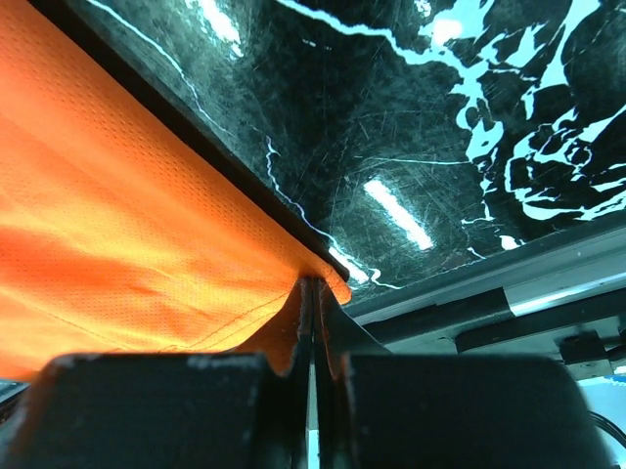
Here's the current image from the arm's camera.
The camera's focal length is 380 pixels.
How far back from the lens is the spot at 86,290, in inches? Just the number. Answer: 6.0
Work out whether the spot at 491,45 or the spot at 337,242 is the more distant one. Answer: spot at 337,242
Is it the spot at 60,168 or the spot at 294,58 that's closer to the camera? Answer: spot at 294,58
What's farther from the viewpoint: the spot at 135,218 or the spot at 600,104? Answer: spot at 135,218
